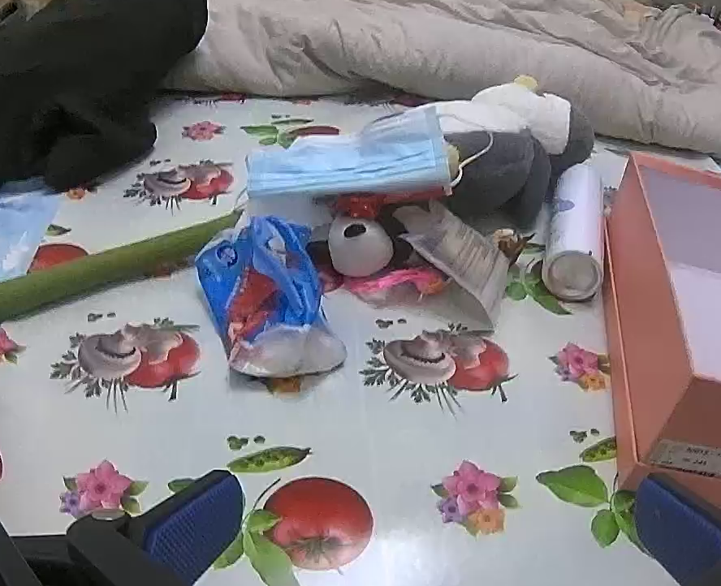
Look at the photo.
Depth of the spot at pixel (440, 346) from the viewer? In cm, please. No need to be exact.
It's about 50 cm away.
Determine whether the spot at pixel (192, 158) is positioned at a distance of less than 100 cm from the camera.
yes
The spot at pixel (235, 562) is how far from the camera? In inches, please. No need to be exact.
The spot at pixel (235, 562) sits about 13 in away.
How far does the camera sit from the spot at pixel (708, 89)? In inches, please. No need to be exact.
Depth: 37 in.
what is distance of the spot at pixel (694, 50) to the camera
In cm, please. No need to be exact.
The spot at pixel (694, 50) sits about 116 cm away.
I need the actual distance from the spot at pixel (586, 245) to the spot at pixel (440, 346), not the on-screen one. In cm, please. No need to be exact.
Roughly 18 cm in a straight line.
